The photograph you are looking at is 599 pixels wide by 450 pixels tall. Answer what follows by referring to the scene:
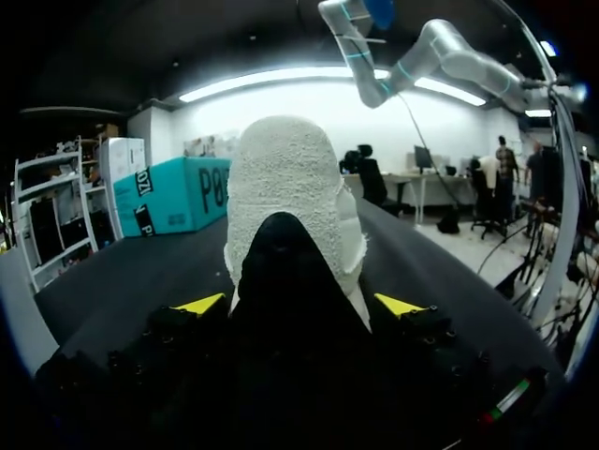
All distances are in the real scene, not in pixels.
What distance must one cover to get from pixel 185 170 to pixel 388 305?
400 mm

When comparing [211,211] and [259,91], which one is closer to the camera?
[211,211]

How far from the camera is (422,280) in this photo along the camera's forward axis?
149 millimetres

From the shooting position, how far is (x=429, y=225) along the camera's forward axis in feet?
8.239

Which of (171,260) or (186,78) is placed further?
(186,78)

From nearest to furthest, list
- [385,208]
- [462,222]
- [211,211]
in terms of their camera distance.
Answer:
[211,211] < [385,208] < [462,222]

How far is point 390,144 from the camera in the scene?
2935mm

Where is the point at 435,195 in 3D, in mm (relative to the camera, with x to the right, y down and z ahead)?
(2584, -661, 3099)

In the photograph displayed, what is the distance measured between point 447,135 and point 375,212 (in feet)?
13.150

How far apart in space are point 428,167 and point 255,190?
3.559 m

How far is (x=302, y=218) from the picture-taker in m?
0.072

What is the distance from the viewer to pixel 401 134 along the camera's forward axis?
9.386 feet

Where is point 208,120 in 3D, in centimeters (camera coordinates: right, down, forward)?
(-168.9, -201.1, 294.7)

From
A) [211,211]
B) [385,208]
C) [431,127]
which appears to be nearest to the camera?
[211,211]

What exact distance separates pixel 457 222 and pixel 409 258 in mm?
2801

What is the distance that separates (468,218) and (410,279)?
153.66 inches

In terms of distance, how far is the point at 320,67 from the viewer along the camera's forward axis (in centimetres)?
220.1

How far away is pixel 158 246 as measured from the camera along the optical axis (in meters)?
0.304

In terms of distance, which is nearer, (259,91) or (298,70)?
(298,70)

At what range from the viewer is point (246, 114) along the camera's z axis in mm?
2907

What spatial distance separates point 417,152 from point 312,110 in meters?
1.861

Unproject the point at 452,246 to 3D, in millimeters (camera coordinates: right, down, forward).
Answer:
(1764, 185, 1792)

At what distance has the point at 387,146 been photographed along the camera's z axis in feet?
9.681
